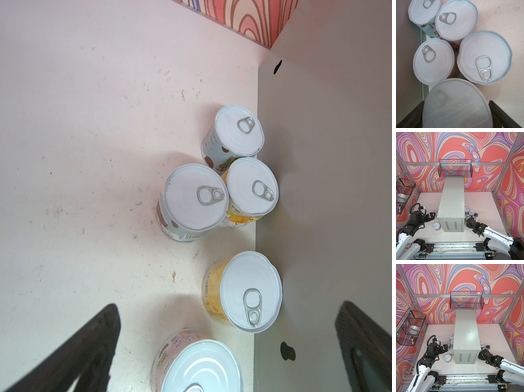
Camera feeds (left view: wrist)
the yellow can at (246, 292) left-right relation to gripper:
Right
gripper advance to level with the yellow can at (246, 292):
10.1cm
